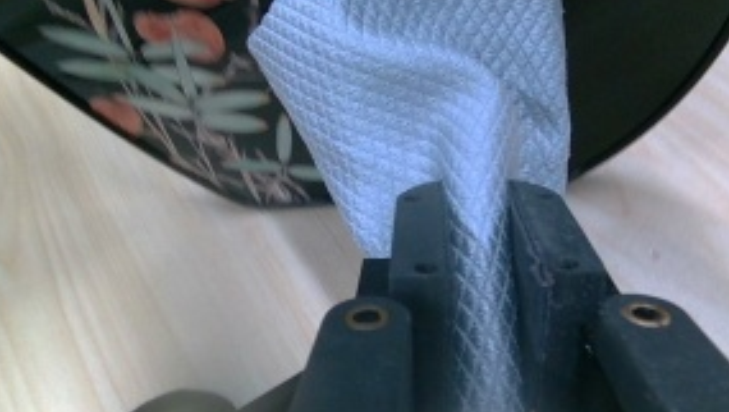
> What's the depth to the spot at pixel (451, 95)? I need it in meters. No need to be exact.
0.11 meters
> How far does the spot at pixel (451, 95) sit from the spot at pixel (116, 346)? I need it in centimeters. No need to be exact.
14 centimeters
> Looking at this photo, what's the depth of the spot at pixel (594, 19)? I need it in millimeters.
114 millimeters
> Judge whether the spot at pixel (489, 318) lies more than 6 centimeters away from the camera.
yes
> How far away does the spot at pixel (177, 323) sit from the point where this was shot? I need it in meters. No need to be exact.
0.18 meters
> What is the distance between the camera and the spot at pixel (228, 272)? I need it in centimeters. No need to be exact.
19 centimeters
